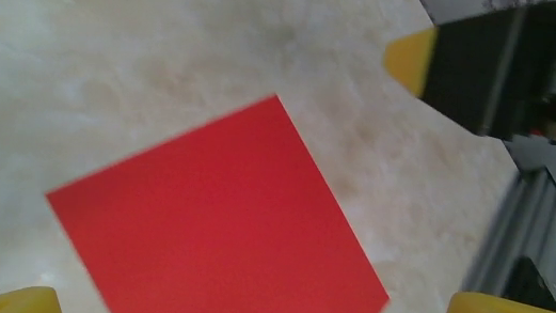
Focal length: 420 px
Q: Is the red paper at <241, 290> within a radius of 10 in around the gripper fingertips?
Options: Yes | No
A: Yes
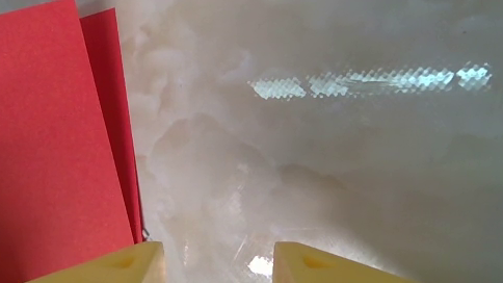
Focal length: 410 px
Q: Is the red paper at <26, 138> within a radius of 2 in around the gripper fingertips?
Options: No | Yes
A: No
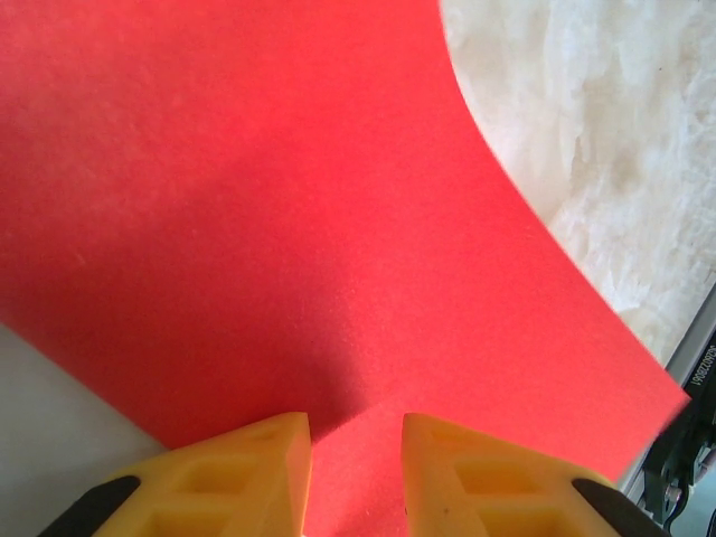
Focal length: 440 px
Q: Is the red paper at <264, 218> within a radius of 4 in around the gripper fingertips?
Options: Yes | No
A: Yes
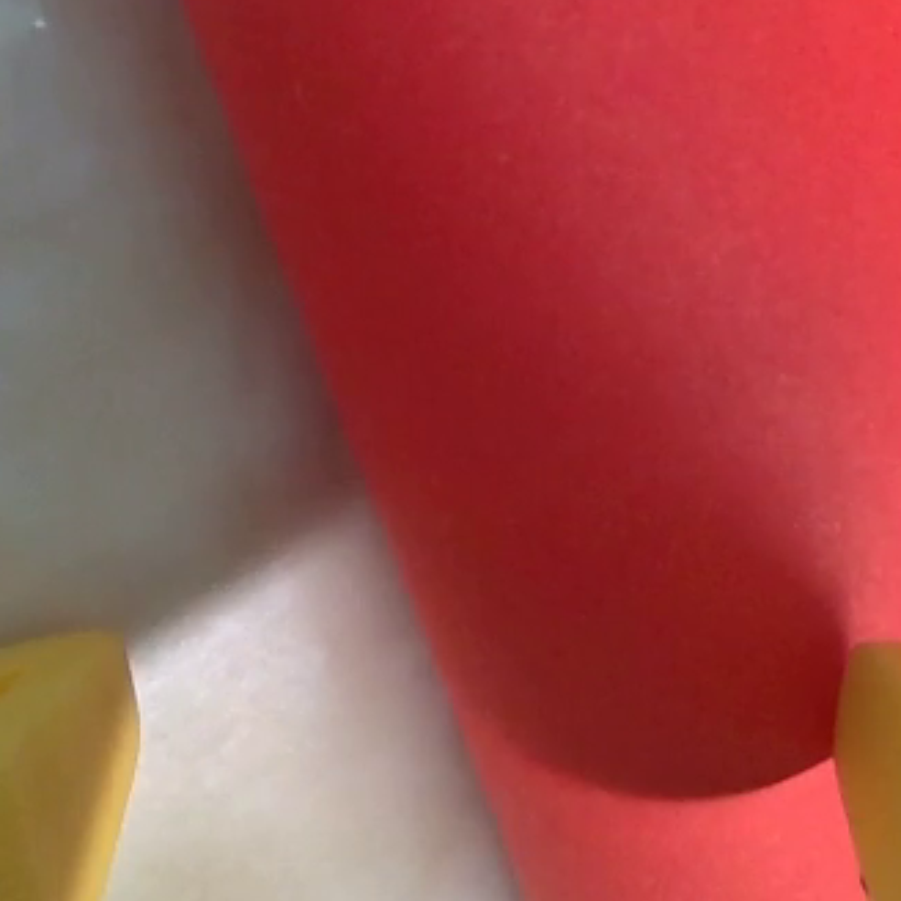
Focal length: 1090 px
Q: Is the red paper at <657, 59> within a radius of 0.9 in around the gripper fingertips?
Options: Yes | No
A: No
